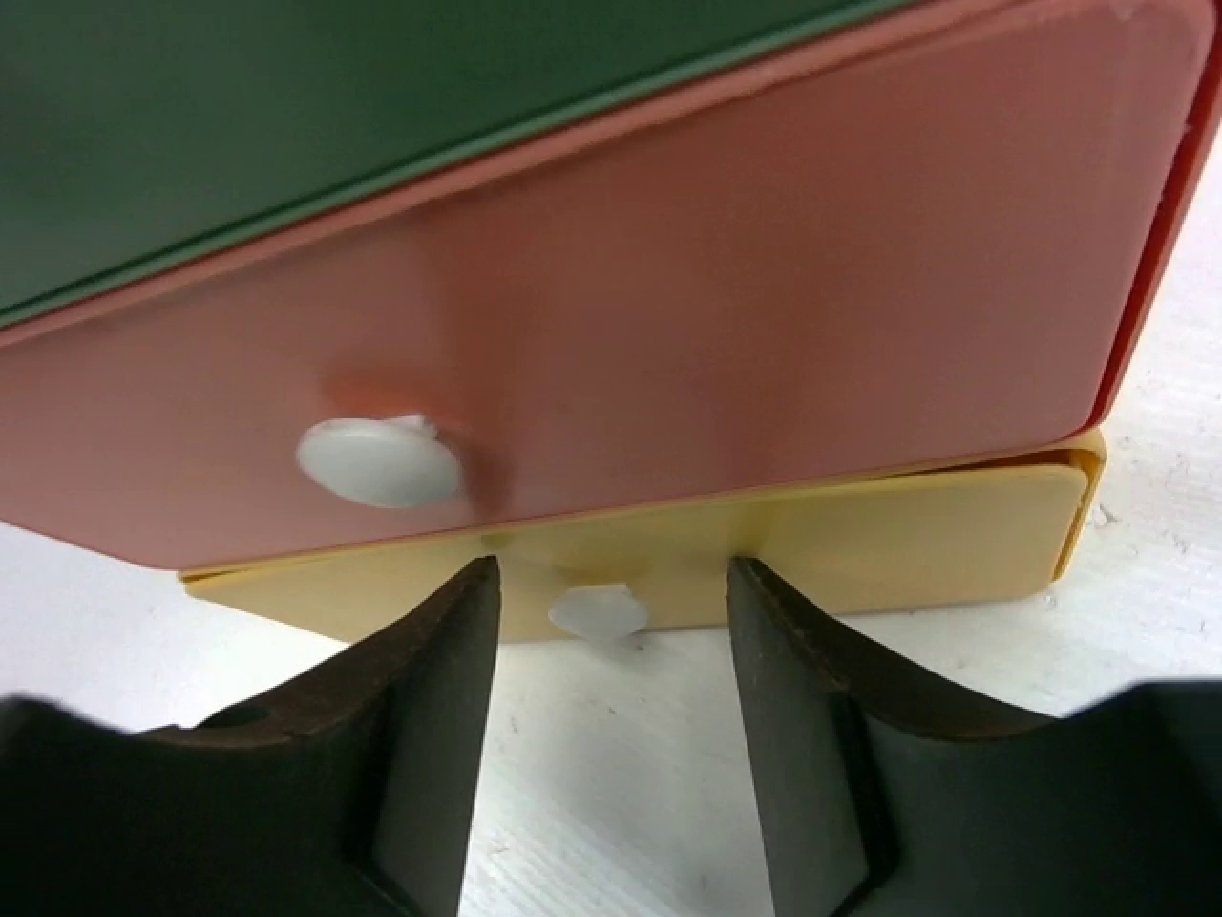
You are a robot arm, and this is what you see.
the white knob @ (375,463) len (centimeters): 2.0
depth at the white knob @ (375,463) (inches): 3.9
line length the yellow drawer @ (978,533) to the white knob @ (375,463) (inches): 3.9
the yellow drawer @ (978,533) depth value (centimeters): 13.0
